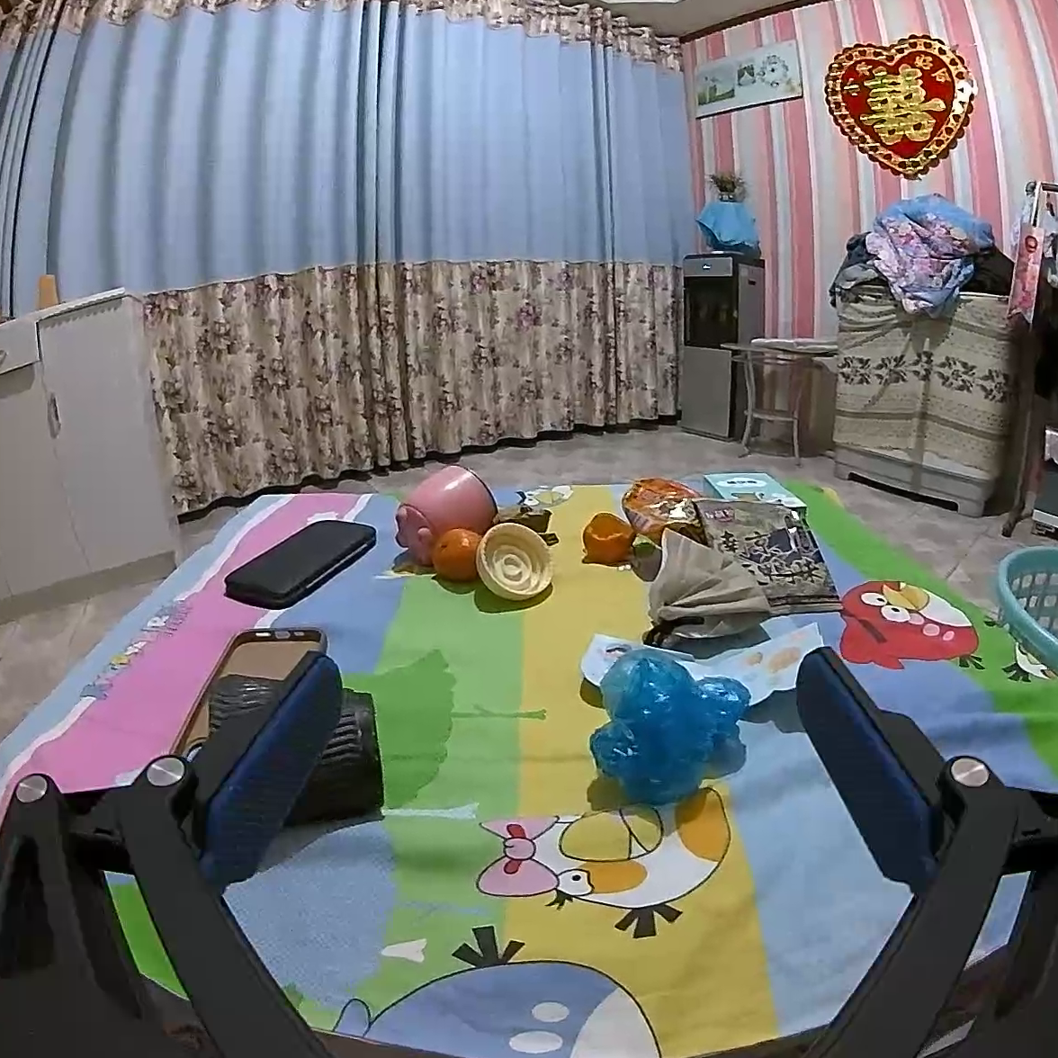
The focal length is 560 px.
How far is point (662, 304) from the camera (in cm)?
308.6
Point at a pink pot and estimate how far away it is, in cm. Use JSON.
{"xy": [453, 498], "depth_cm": 47.1}
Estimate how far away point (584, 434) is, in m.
3.133
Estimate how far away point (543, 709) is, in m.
0.299
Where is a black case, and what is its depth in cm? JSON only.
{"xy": [318, 551], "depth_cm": 47.9}
